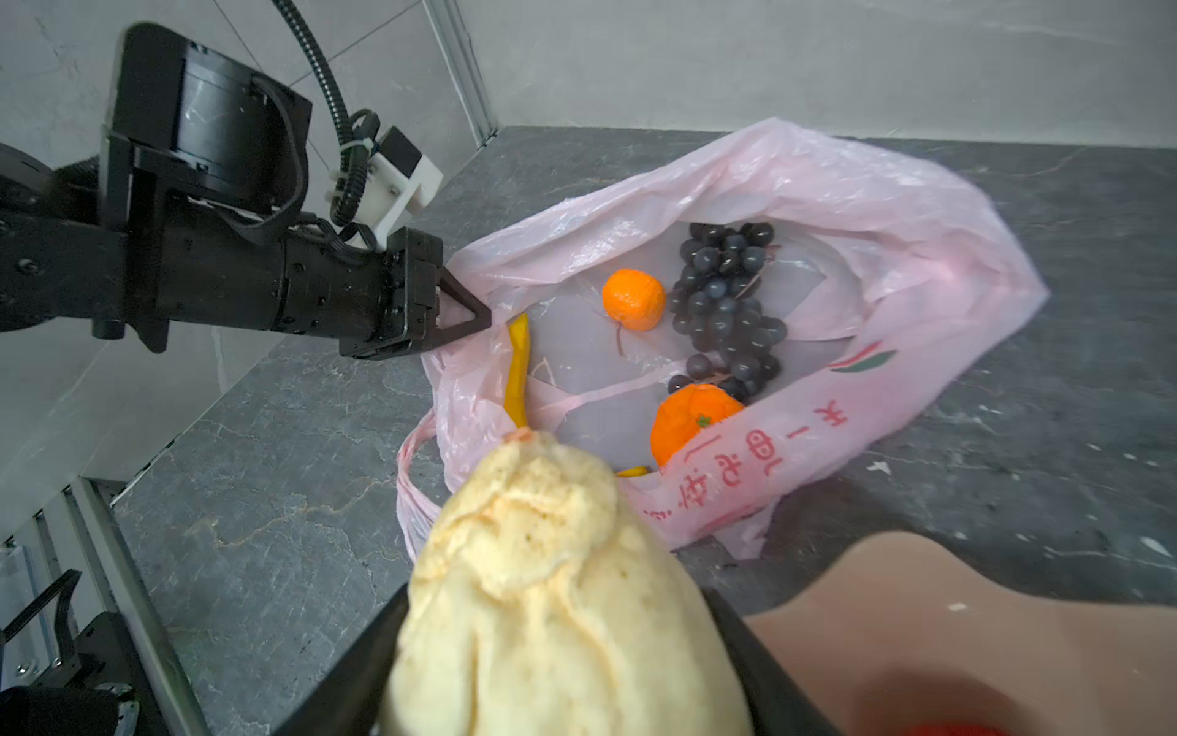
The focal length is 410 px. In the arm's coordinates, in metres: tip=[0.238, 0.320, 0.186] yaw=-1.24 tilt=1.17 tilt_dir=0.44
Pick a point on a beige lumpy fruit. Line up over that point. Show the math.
Beige lumpy fruit: at (558, 632)
Spot straight below the gripper: (557, 604)
Offset right in the image: about 0.008 m
Offset up in the image: about -0.010 m
Image right, in the arm's axes = (cos(yaw), sin(yaw)) = (cos(-1.24), sin(-1.24)) = (0.325, -0.946)
Image up, in the arm's axes = (-sin(yaw), cos(yaw)) = (0.946, 0.325)
Move = offset right * image right + offset up * image up = 0.008 * (0.325, -0.946) + (-0.010) * (0.946, 0.325) = (-0.007, -0.011) m
New position = tip + move = (0.238, 0.320) + (-0.007, -0.011) = (0.231, 0.309) m
Length of the move = sqrt((-0.007)^2 + (-0.011)^2) = 0.013 m
Lined up already (within 0.02 m)? 0.013 < 0.02, so yes
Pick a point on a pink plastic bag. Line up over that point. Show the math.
Pink plastic bag: at (901, 279)
Spot straight below the gripper: (557, 604)
Offset right in the image: about 0.181 m
Offset up in the image: about 0.165 m
Image right, in the arm's axes = (cos(yaw), sin(yaw)) = (cos(-1.24), sin(-1.24)) = (0.325, -0.946)
Image up, in the arm's axes = (-sin(yaw), cos(yaw)) = (0.946, 0.325)
Move = offset right * image right + offset up * image up = 0.181 * (0.325, -0.946) + 0.165 * (0.946, 0.325) = (0.215, -0.118) m
New position = tip + move = (0.238, 0.320) + (0.215, -0.118) = (0.453, 0.202) m
Length of the move = sqrt(0.215^2 + (-0.118)^2) = 0.245 m
Lined up already (within 0.02 m)? 0.245 >= 0.02, so no
